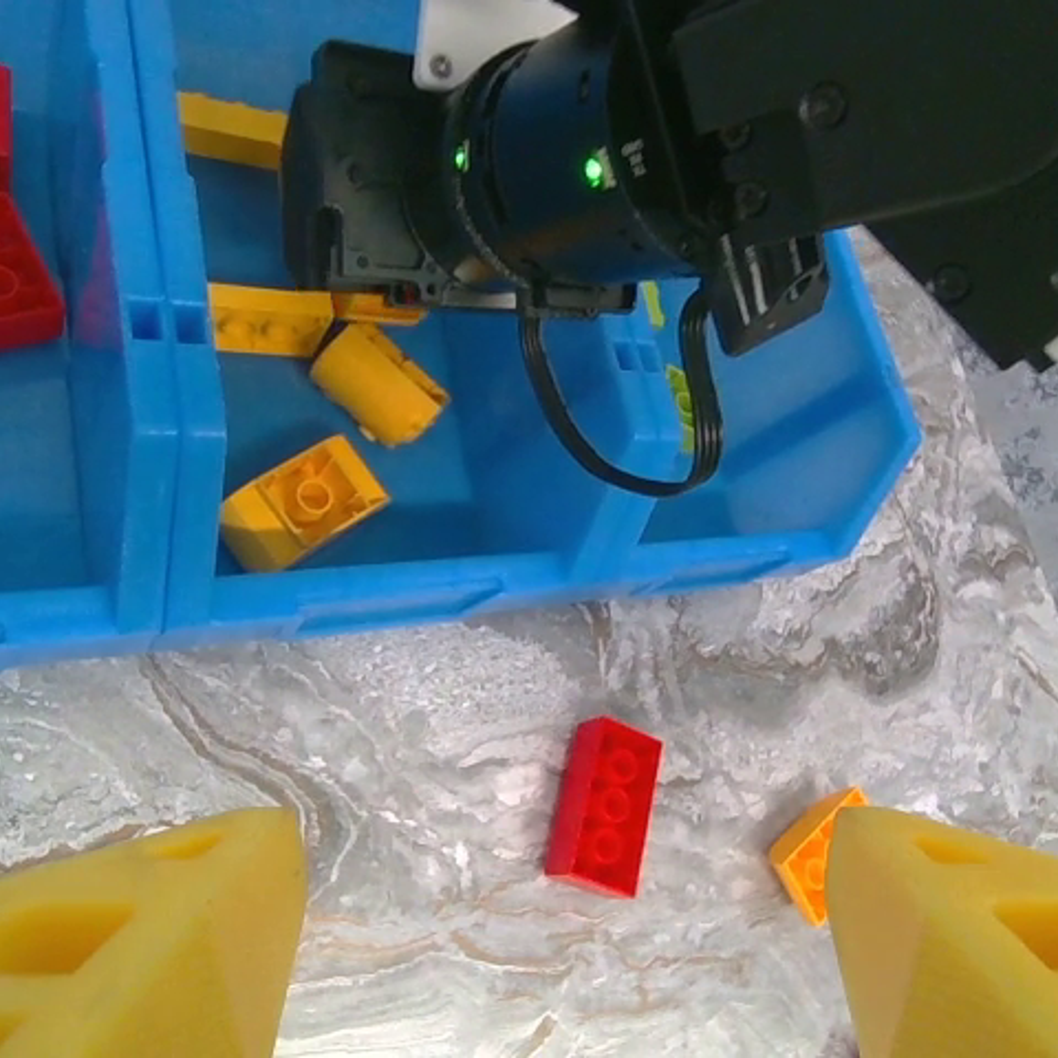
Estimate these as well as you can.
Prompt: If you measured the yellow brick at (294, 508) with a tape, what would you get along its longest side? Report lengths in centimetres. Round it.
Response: 6 centimetres

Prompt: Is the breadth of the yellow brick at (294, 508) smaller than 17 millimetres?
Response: no

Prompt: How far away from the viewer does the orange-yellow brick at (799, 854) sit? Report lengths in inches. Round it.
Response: 15 inches

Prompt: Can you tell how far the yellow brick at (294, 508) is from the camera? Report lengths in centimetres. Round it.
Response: 31 centimetres

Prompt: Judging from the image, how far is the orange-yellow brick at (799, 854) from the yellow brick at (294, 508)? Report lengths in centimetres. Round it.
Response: 26 centimetres

